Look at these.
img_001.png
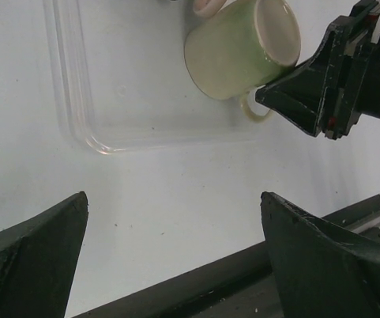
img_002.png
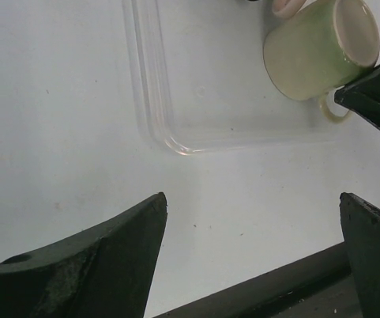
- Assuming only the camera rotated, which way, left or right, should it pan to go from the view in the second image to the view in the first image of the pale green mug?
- right
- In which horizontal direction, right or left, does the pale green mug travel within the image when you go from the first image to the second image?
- right
